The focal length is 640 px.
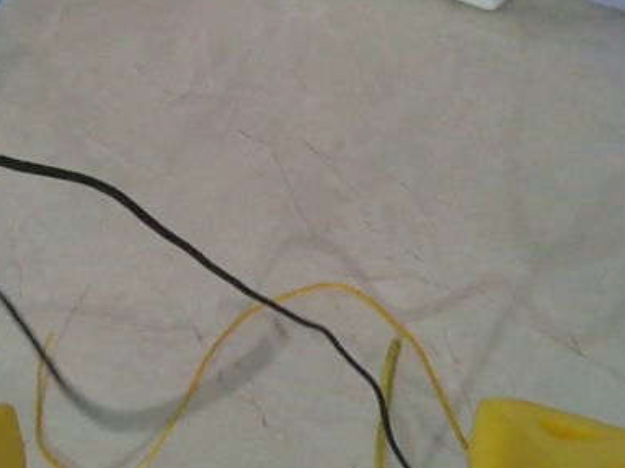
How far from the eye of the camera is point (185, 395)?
10.62 inches

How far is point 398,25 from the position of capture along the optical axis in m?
0.333

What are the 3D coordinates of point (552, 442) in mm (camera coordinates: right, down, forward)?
(28, 25, 81)

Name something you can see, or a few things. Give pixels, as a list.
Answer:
- yellow cable (274,299)

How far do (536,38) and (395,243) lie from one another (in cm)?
11.6

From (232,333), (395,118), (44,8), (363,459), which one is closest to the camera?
(363,459)

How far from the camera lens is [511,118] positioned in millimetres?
280

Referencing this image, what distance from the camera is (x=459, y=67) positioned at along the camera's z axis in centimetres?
30.4

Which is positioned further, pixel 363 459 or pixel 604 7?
pixel 604 7

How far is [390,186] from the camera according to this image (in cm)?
28.5

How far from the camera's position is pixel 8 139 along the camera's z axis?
1.373ft

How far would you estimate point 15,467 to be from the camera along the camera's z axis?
0.090 meters

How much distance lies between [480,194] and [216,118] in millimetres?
153

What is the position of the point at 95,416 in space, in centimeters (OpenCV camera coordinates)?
(-9.7, 8.1, 28.0)

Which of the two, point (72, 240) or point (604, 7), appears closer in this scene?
point (604, 7)

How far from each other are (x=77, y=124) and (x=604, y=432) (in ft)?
1.228

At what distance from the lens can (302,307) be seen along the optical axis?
0.271m

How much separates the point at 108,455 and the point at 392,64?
224 mm
